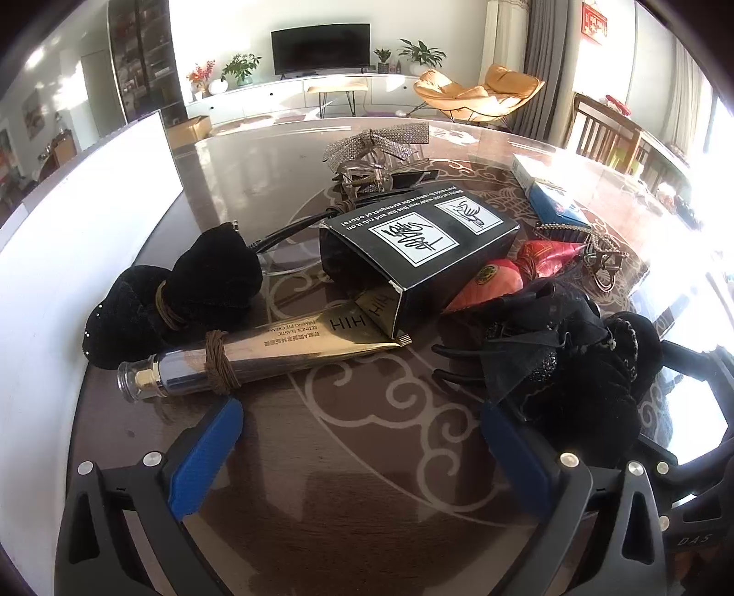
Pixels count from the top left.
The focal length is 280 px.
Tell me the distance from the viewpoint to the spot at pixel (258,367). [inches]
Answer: 3.9
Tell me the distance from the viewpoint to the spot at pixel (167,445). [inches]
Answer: 3.6
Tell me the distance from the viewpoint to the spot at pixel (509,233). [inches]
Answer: 4.7
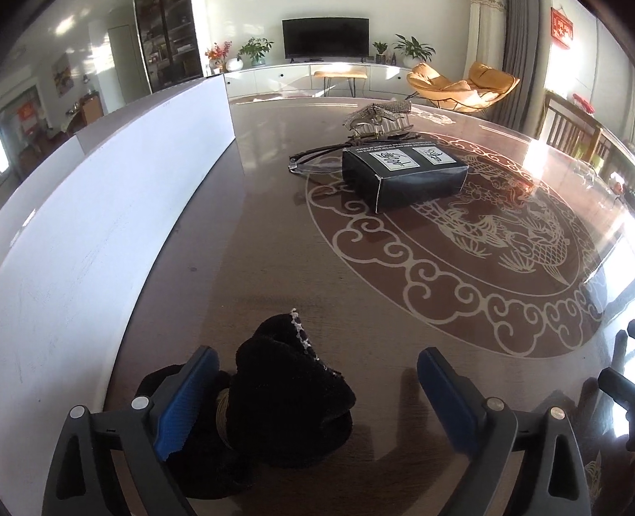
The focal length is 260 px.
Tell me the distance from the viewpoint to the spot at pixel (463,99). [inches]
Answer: 52.5
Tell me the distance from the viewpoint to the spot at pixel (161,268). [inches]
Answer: 6.7
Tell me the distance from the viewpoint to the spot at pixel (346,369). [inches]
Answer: 4.7
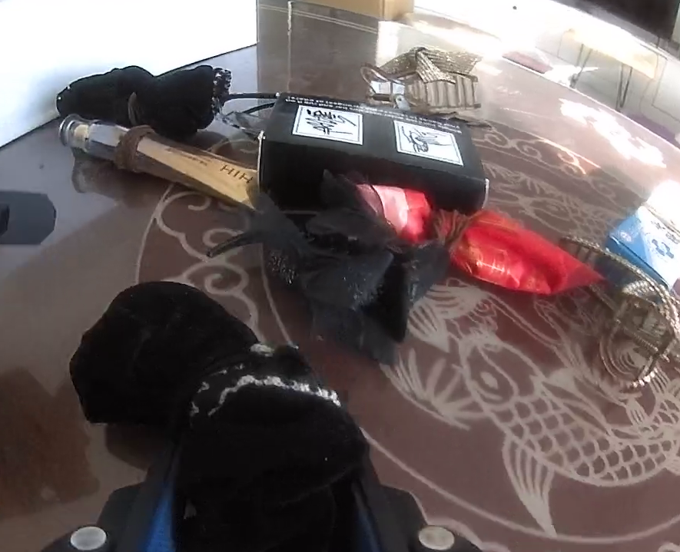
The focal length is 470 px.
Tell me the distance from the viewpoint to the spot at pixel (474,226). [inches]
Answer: 7.5
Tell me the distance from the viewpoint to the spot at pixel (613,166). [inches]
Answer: 12.7
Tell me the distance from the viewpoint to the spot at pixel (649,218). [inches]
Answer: 8.6
